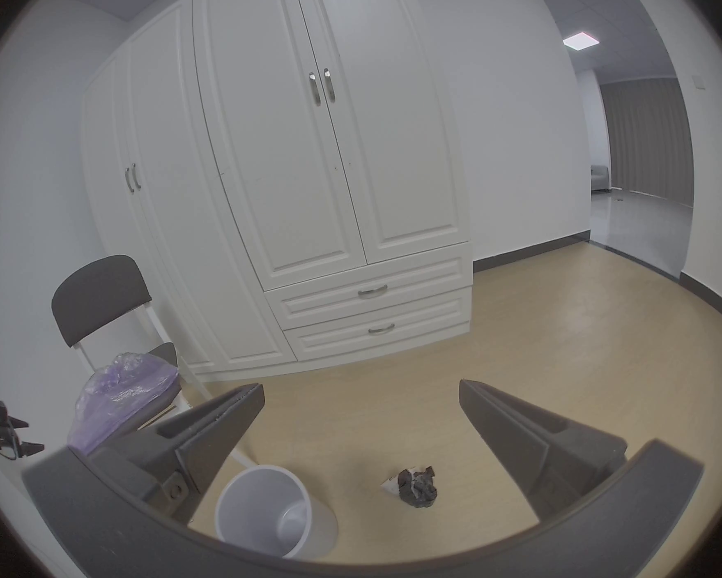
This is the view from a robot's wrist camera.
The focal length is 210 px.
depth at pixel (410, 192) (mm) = 643
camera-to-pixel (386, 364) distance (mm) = 902
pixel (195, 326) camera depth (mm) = 808
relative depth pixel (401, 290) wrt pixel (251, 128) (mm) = 276
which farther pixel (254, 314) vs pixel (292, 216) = pixel (254, 314)
